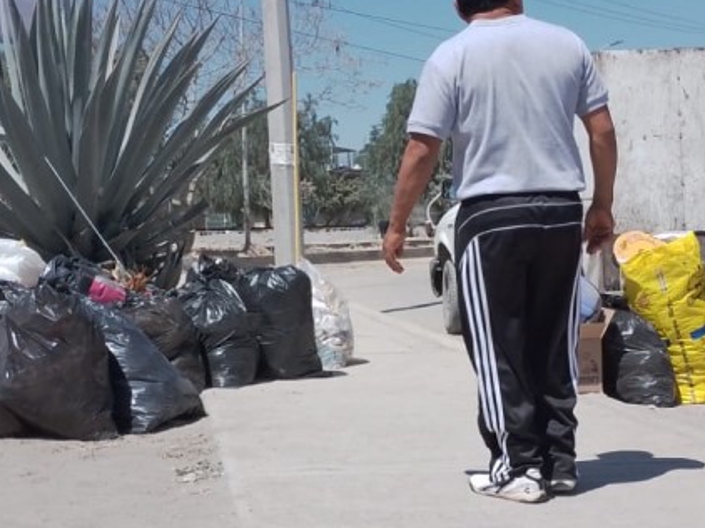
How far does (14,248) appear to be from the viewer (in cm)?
886

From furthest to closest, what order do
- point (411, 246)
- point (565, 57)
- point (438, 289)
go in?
point (411, 246)
point (438, 289)
point (565, 57)

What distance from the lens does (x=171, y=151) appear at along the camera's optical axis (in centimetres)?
1008

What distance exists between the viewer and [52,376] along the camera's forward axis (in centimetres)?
606

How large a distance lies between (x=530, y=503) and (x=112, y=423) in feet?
8.31

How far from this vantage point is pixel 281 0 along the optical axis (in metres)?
13.3

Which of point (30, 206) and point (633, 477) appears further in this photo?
point (30, 206)

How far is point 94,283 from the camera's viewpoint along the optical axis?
775 cm

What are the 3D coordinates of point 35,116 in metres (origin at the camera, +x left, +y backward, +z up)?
(2.38, -9.42, 1.11)

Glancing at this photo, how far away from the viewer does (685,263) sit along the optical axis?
7283 millimetres

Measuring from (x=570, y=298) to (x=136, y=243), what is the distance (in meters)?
6.21

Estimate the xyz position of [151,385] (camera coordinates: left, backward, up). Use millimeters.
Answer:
(1056, -6483, -635)

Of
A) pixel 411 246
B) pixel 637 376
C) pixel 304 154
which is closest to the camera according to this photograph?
pixel 637 376

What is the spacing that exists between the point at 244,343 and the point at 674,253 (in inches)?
104

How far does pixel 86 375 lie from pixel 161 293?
6.88 feet

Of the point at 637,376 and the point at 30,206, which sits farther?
the point at 30,206

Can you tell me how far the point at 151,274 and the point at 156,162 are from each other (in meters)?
1.05

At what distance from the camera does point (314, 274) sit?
8.76 metres

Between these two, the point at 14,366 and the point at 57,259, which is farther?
the point at 57,259

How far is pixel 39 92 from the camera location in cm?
949

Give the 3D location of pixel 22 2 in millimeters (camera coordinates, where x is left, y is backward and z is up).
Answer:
(3457, -13183, 2731)

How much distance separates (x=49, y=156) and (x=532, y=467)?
5.92 m

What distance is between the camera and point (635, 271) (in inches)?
289
